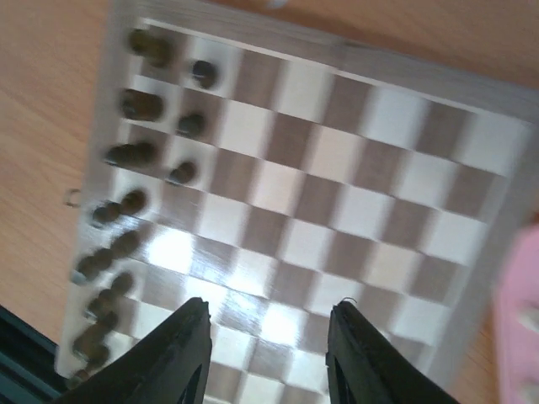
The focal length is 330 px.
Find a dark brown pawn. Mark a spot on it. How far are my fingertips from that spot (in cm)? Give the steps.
Where the fingertips would meet: at (273, 318), depth ≈ 9.5 cm
Dark brown pawn: at (139, 105), depth ≈ 17.9 cm
Forward = object depth - fingertip depth = 17.9 - 9.5 = 8.4 cm
Right of the fingertips ≈ -7.2 cm
Down from the fingertips ≈ -8.6 cm
Straight-line distance = sqrt(forward^2 + right^2 + down^2) = sqrt(8.4^2 + (-7.2)^2 + (-8.6)^2) = 14.0 cm
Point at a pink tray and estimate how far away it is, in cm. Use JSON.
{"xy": [517, 344], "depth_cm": 24.7}
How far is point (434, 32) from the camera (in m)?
0.210
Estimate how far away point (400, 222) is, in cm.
21.2
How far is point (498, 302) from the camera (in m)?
0.238
